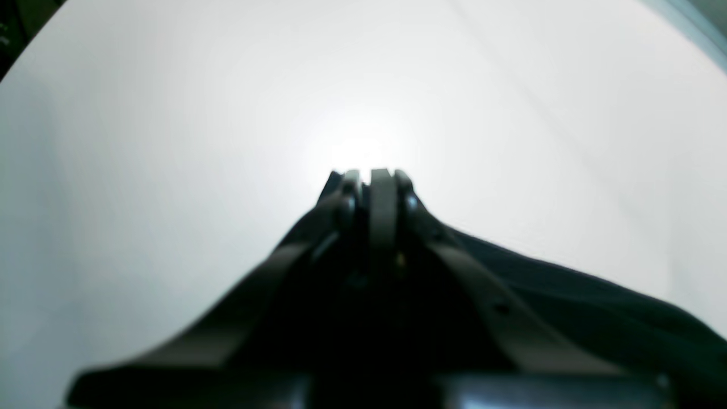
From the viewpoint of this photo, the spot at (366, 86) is 27.4 centimetres away.
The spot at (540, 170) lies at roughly 28.4 centimetres from the camera.
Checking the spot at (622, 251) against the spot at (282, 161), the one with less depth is the spot at (282, 161).
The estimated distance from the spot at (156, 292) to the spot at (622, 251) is 37.2 centimetres.
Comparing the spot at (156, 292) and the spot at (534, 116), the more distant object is the spot at (534, 116).
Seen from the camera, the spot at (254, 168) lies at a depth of 23.2 centimetres.
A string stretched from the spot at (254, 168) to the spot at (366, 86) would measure 12.3 centimetres.
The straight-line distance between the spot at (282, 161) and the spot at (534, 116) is 24.5 centimetres.
